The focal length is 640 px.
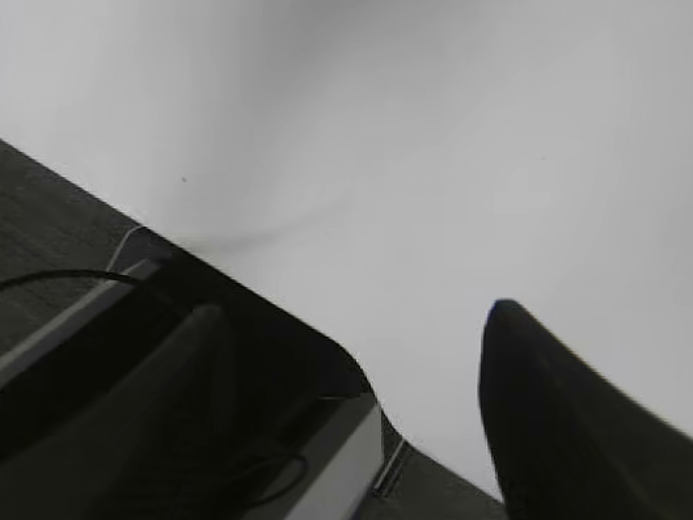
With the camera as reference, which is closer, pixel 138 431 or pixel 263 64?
pixel 138 431

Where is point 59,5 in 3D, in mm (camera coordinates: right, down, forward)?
(-144, -127, 321)

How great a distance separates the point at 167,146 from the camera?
0.314 m

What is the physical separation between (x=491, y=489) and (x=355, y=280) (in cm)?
11.0

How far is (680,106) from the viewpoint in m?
0.259

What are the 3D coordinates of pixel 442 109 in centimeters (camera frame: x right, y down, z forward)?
(4.3, -6.7, 28.2)

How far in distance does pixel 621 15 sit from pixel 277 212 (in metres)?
0.173

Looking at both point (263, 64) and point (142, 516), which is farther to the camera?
point (263, 64)

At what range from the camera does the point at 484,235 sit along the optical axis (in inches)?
11.12

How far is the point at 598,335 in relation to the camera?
0.275m

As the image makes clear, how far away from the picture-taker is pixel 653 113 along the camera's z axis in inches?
10.30

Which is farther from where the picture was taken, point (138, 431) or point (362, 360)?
point (362, 360)

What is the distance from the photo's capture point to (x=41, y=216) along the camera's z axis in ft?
3.847

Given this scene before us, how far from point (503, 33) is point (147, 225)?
0.191 metres

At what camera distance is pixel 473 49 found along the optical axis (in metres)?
0.276

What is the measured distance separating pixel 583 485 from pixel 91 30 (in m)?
0.320

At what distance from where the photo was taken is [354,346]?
0.987 ft

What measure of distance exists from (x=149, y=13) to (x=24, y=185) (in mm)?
992

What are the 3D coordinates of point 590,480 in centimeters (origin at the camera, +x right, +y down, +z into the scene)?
(2.7, 2.4, 7.2)

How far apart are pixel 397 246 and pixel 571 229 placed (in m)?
0.076

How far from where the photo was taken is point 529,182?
0.276m
